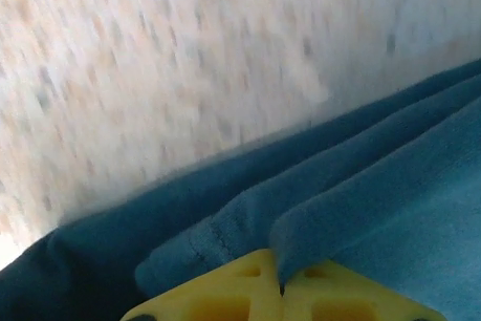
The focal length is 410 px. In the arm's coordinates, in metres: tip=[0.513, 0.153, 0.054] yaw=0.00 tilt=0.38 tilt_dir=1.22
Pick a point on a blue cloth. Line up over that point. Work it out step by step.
Blue cloth: pixel (460, 190)
Spot straight below the gripper: (275, 244)
Error right in the picture ≈ 0.053 m
Error up in the picture ≈ 0.013 m
Picture right, in the arm's axes = (cos(yaw), sin(yaw)) = (cos(0.00), sin(0.00)) = (1.000, 0.000)
Picture up, in the arm's axes = (-sin(yaw), cos(yaw)) = (0.000, 1.000)
Move = error right × picture right + error up × picture up = 0.053 × (1.000, 0.000) + 0.013 × (0.000, 1.000) = (0.053, 0.013) m
Goal = tip + move = (0.513, 0.153) + (0.053, 0.013) = (0.566, 0.166) m
Distance to move = √(0.053² + 0.013²) = 0.055 m
Already lined up (within 0.02 m)? 0.055 ≥ 0.02, so no
